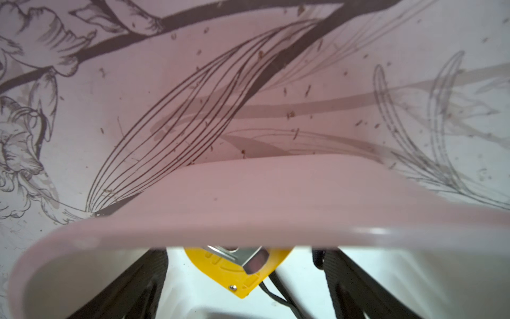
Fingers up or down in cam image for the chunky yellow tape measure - Down.
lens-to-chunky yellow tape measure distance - 0.10 metres.
